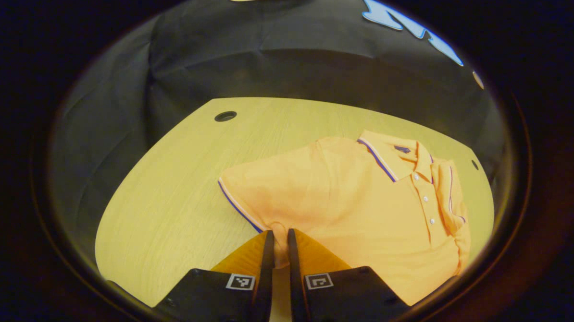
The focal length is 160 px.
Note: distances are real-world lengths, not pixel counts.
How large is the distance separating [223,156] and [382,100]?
1.491ft

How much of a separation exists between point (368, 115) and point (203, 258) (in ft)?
1.594

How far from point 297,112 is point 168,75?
0.580 metres

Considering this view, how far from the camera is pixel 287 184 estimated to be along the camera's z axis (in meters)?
0.175

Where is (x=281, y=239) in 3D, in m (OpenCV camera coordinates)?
(-0.005, 0.084, 0.127)

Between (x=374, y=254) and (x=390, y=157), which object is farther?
(x=390, y=157)

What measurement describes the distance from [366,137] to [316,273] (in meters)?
0.262

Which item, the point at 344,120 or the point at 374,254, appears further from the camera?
the point at 344,120

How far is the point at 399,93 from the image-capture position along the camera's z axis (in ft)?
1.055

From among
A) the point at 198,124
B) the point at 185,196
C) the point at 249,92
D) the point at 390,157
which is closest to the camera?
the point at 185,196

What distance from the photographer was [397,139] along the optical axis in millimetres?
268

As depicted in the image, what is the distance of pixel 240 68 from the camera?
38.1 centimetres

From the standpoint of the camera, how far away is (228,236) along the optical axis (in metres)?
0.142

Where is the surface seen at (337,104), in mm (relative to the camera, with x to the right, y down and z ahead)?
(150, -189, 409)

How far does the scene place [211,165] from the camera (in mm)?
229

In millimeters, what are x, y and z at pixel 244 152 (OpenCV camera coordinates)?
(-71, -17, 252)

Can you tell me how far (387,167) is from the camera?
20.7 centimetres

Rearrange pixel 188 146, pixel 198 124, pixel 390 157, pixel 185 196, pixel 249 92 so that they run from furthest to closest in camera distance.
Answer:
pixel 249 92
pixel 198 124
pixel 188 146
pixel 390 157
pixel 185 196

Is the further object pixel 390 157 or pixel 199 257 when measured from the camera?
pixel 390 157

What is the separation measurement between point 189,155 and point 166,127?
0.574 metres

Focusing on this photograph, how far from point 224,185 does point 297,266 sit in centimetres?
12.7

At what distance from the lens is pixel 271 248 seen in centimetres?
10.2

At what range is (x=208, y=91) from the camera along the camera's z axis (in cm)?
45.8
